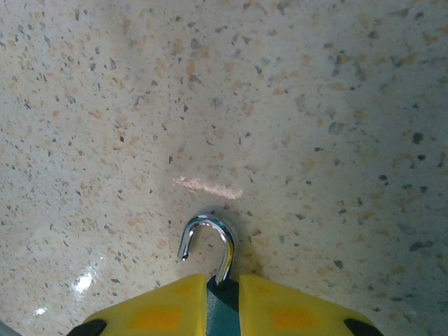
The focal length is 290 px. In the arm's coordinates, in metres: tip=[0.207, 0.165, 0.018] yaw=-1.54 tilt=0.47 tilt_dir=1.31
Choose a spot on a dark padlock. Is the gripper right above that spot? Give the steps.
Dark padlock: pixel (222, 324)
Going straight down, the gripper lands at: (230, 277)
Gap right in the picture ≈ 0.000 m
Gap up in the picture ≈ -0.015 m
Picture right, in the arm's axes = (cos(yaw), sin(yaw)) = (cos(-1.54), sin(-1.54)) = (0.031, -1.000)
Picture up, in the arm's axes = (-sin(yaw), cos(yaw)) = (1.000, 0.031)
Move = gap right × picture right + gap up × picture up = 0.000 × (0.031, -1.000) + (-0.015) × (1.000, 0.031) = (-0.015, 0.000) m
Target = tip + move = (0.207, 0.165) + (-0.015, 0.000) = (0.192, 0.165) m
Length of the move = √((-0.015)² + 0.000²) = 0.015 m
Lined up (within 0.02 m)? 0.015 < 0.02, so yes
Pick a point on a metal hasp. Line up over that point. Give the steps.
Metal hasp: pixel (201, 220)
Going straight down, the gripper lands at: (230, 277)
Gap right in the picture ≈ -0.011 m
Gap up in the picture ≈ 0.018 m
Picture right, in the arm's axes = (cos(yaw), sin(yaw)) = (cos(-1.54), sin(-1.54)) = (0.031, -1.000)
Picture up, in the arm's axes = (-sin(yaw), cos(yaw)) = (1.000, 0.031)
Move = gap right × picture right + gap up × picture up = -0.011 × (0.031, -1.000) + 0.018 × (1.000, 0.031) = (0.018, 0.012) m
Target = tip + move = (0.207, 0.165) + (0.018, 0.012) = (0.225, 0.177) m
Length of the move = √(0.018² + 0.012²) = 0.022 m
Lined up already (within 0.02 m)? 0.022 ≥ 0.02, so no
